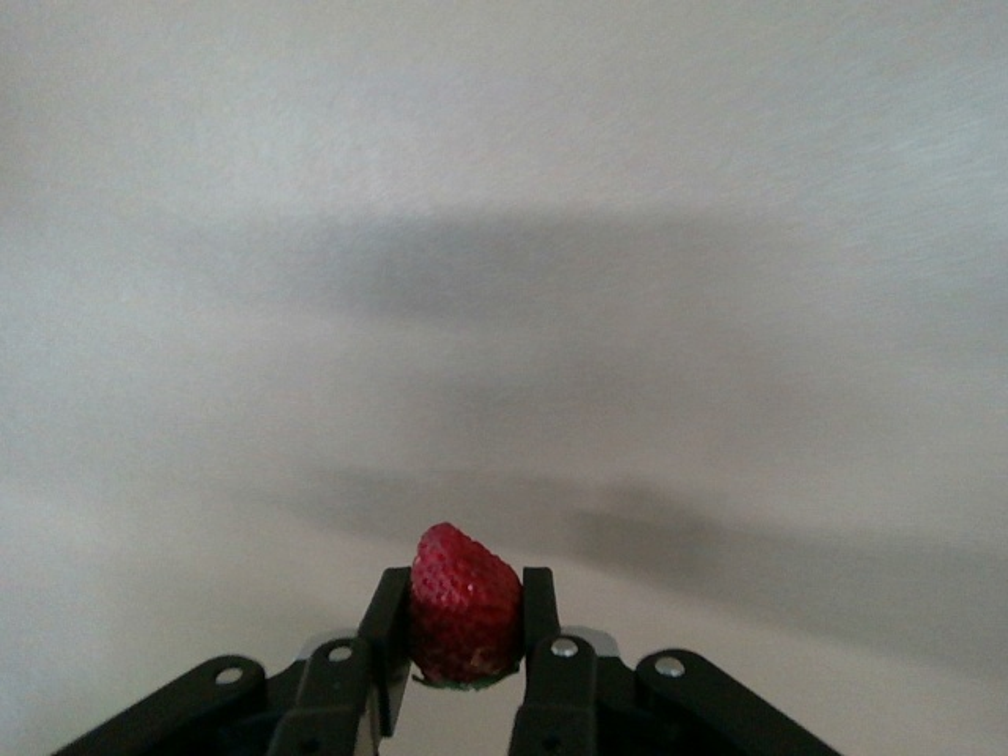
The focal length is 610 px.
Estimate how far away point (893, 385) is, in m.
0.169
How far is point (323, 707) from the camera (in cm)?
9.5
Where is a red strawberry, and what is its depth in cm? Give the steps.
Location: (463, 589)
Opposite edges: (465, 536), (465, 687)
Apparent size = 687 − 536 = 151 px
Real size ≈ 3.3 cm
Distance from the camera = focal length × real size / apparent size = 610 × 3.3 / 151 = 13.3 cm
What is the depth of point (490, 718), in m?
0.244
